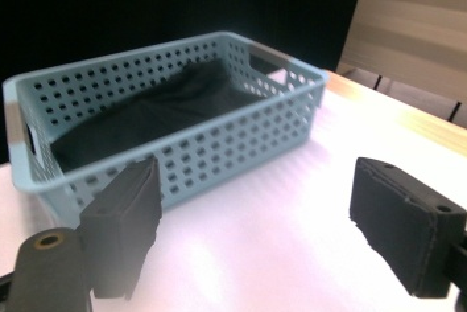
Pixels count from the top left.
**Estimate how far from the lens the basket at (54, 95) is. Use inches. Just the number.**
13.2

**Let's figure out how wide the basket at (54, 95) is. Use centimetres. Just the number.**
27.5

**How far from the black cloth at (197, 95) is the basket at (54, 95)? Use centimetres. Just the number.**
17.4

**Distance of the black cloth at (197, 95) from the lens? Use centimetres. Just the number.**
40.1

